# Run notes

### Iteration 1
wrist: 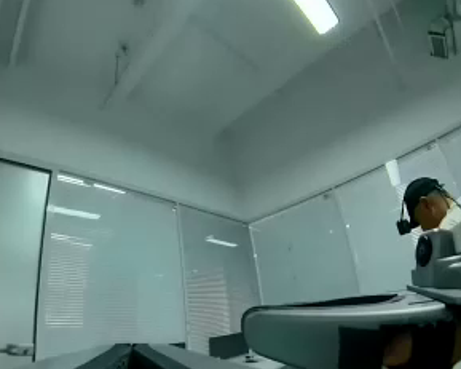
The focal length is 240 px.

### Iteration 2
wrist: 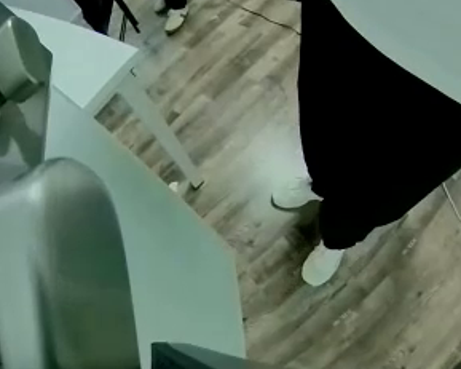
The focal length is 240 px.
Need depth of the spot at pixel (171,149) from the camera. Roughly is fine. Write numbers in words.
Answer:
three feet
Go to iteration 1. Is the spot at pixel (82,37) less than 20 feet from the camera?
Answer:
yes
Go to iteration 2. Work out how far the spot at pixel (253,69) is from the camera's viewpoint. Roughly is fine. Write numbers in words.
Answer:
four feet
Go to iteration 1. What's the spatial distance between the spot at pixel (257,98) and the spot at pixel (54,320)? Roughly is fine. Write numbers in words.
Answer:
eleven feet
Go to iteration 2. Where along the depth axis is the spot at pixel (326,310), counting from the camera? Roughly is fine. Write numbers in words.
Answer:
three feet
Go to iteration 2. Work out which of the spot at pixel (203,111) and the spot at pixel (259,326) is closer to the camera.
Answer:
the spot at pixel (259,326)
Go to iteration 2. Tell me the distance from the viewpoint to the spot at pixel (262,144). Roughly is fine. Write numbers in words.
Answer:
four feet
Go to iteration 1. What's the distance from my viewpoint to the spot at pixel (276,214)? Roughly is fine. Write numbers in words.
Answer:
eleven feet
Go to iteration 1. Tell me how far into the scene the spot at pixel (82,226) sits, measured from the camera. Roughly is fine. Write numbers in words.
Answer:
five feet
